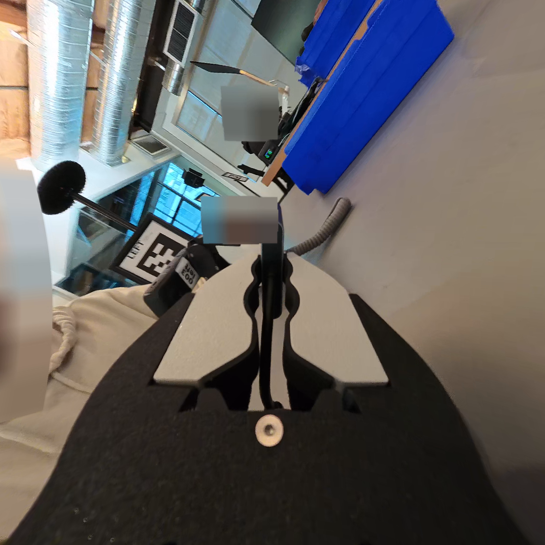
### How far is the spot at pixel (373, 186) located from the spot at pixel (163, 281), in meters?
0.284

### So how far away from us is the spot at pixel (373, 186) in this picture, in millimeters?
292

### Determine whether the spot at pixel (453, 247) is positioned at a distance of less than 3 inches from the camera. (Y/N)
N

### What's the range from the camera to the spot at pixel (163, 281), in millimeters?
269

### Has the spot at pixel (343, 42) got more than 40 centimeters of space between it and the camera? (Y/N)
Y

